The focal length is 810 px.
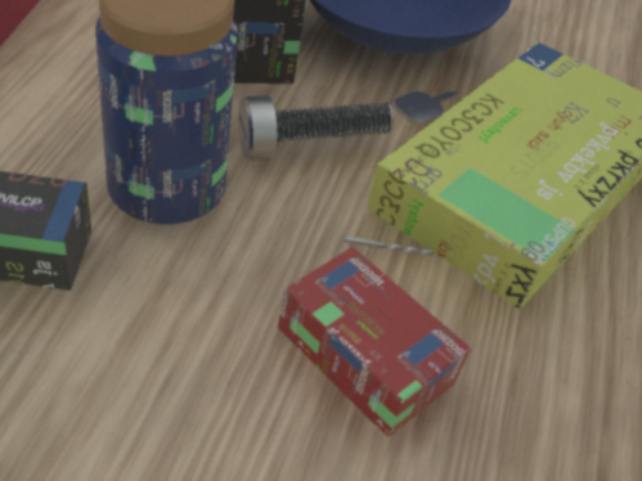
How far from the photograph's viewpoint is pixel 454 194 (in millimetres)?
438

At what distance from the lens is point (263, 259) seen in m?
0.436

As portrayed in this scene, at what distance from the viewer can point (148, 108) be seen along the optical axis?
1.235 ft

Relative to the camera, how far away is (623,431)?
0.397 meters

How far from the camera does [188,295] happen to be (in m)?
0.413

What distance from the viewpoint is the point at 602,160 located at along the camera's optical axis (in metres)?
0.474

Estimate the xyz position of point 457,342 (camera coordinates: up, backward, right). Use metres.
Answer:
(-0.046, -0.377, 0.061)

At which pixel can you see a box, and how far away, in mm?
[522, 169], 459 mm

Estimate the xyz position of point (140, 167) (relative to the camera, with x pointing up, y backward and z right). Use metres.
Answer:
(0.037, -0.406, -0.092)

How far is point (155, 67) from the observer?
14.16 inches

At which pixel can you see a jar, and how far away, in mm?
(166, 88), 368 mm

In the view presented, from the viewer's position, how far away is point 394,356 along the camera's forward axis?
0.366 meters
